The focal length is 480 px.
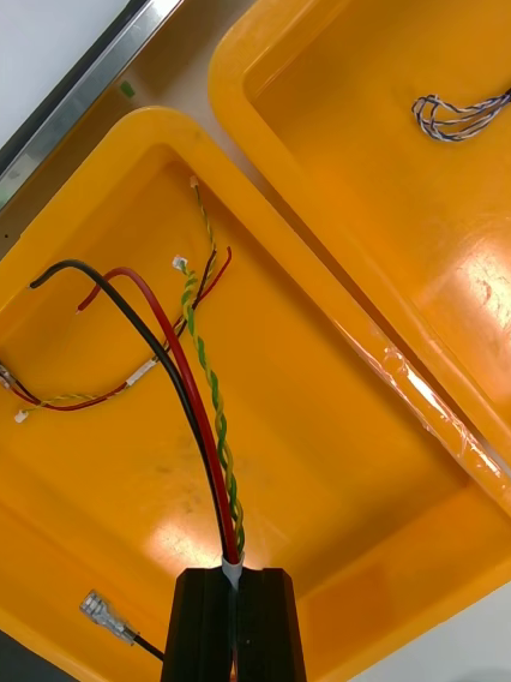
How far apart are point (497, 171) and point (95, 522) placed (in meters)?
0.355

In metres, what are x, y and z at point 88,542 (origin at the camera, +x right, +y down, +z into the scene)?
(-0.128, 0.154, 0.352)

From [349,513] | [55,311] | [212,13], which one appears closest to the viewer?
[212,13]

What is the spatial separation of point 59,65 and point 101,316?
13.9cm

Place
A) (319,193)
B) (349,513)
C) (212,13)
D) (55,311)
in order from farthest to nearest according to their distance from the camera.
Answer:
1. (349,513)
2. (55,311)
3. (212,13)
4. (319,193)

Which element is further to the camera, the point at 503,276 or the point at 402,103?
the point at 503,276

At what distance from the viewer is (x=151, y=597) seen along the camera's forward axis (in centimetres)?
37.2

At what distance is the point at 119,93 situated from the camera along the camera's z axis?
10.13 inches

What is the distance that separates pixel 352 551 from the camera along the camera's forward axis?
367 millimetres

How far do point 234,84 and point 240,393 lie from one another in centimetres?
18.5

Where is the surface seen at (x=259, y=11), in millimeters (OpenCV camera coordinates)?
(2, -131, 190)

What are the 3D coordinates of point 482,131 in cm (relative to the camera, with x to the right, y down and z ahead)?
(12.6, -11.6, 26.9)

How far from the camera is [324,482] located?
34.4cm

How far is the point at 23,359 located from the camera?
302 millimetres

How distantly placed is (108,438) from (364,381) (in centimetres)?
17.9

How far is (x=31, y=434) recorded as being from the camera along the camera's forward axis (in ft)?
1.048

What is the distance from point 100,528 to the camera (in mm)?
348

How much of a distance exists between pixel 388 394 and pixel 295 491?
9.8cm

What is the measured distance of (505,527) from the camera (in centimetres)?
30.6

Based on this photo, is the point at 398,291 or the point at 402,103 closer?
the point at 398,291

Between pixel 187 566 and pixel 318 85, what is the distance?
0.342 metres

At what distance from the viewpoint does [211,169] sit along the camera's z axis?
209 millimetres

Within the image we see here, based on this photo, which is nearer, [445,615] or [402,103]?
[402,103]
